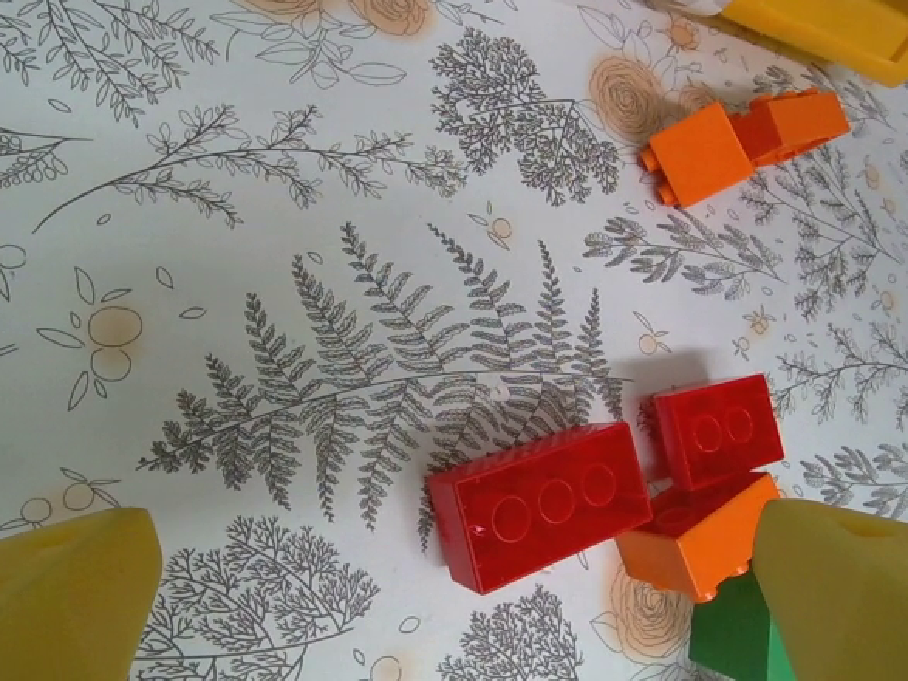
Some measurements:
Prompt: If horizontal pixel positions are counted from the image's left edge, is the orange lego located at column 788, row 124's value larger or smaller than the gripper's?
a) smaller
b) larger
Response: b

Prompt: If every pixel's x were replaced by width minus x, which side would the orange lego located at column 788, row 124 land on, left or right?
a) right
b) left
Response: b

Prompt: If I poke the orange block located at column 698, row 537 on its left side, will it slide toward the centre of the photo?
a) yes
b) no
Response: b

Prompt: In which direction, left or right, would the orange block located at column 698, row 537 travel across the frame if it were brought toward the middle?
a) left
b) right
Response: a

